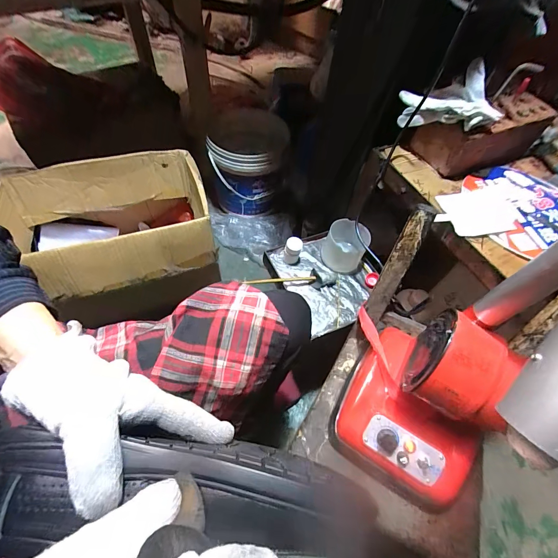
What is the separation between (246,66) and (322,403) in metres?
1.84

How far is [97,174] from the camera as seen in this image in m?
0.77

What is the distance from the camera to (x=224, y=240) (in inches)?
42.24

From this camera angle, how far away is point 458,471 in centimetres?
42.8

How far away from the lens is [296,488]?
19.4 centimetres

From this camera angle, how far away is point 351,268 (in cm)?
69.4

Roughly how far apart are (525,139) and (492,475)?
2.627ft

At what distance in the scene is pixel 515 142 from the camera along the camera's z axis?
1.906 feet

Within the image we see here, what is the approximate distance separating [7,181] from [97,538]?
83.5 cm

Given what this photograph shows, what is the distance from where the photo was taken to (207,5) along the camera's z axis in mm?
815

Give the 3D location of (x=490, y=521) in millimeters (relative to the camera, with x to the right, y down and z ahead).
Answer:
(488, 558, 713)

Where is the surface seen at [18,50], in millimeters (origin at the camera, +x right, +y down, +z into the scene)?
(-859, -755, 1020)

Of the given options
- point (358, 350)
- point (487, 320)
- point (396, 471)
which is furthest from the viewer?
point (358, 350)

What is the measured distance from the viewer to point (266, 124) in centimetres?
106.4

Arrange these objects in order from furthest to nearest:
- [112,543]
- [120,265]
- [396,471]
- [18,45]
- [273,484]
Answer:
[18,45] → [120,265] → [396,471] → [273,484] → [112,543]

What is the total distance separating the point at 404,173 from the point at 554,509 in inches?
35.34

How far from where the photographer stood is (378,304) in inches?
20.88

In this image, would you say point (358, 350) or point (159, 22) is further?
point (159, 22)

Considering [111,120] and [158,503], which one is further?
[111,120]

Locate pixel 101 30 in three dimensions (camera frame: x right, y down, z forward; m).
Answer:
(-1.165, -1.632, 2.032)

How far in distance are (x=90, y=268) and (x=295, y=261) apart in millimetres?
426

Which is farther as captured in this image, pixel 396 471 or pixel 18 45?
pixel 18 45

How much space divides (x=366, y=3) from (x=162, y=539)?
83.4 cm
